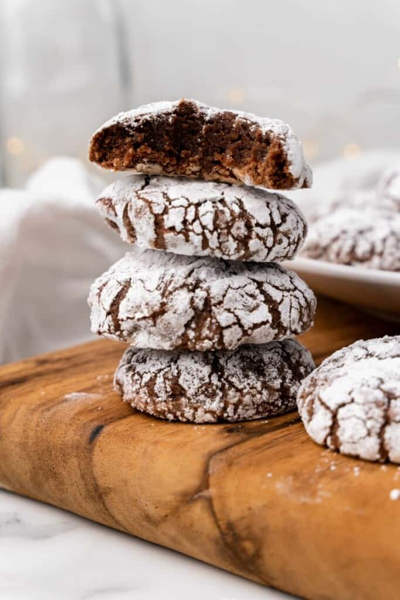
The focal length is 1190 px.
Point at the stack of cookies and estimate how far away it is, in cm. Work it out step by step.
Location: (204, 263)
Edge pixels: (190, 102), (218, 419)
Size in the image = √((218 - 190)² + (419 - 102)²) = 318 px
True size ≈ 8.3 cm
Distance from the camera = focal length × true size / size in the image = 1190 × 8.3 / 318 = 31.1 cm
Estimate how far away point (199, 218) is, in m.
0.302
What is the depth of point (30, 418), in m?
0.334
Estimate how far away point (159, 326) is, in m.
0.308
